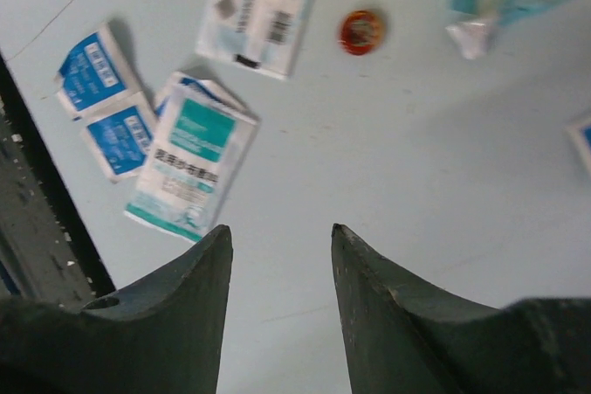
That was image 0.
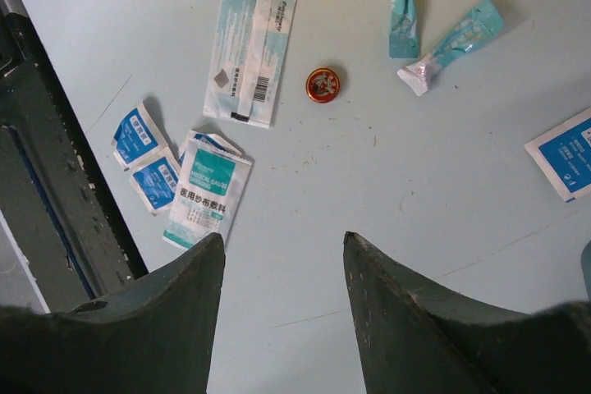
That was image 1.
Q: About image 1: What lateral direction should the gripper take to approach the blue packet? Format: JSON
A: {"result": "right"}
